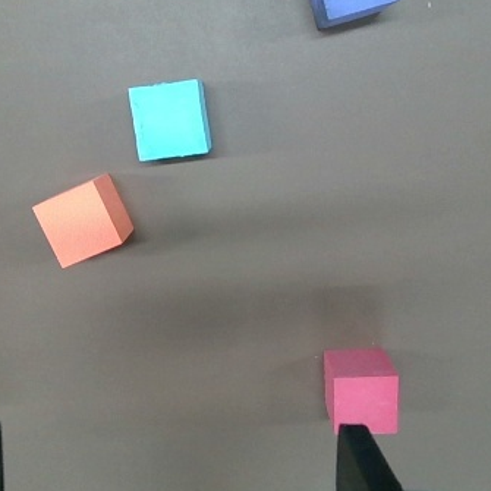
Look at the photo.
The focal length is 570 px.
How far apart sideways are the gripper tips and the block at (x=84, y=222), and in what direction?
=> left: 9.6 centimeters
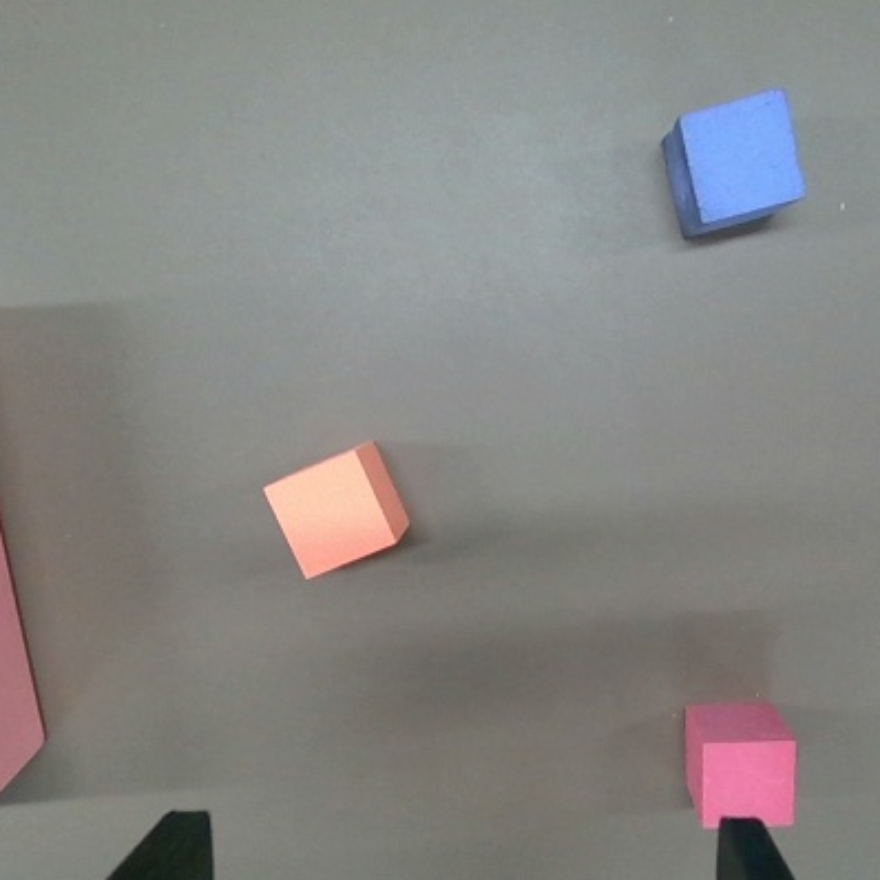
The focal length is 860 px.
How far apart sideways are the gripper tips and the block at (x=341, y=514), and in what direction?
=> left: 9.5 centimeters
